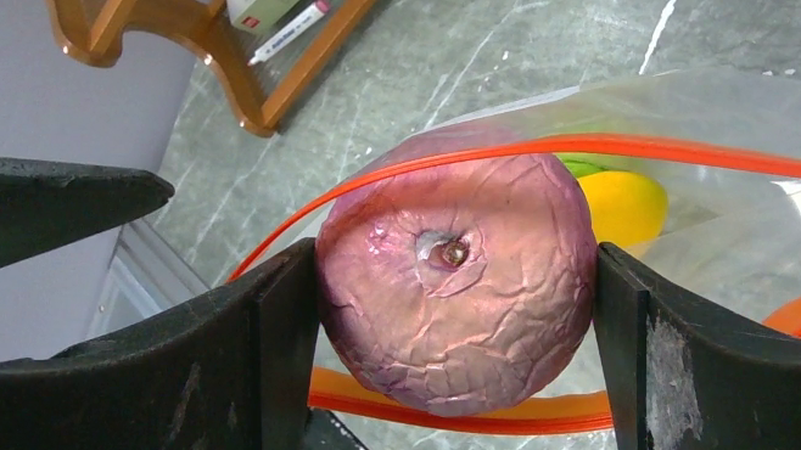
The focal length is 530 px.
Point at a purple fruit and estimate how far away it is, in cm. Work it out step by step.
Location: (457, 243)
Opposite edges: (320, 314), (595, 266)
Span in the image = sqrt((595 - 320)^2 + (314 - 266)^2) = 279 px
Real span: about 6.7 cm
Depth = focal length * real span / span in the image = 530 * 6.7 / 279 = 12.7 cm
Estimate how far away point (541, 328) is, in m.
0.119
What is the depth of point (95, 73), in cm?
55.4
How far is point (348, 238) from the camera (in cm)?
12.5
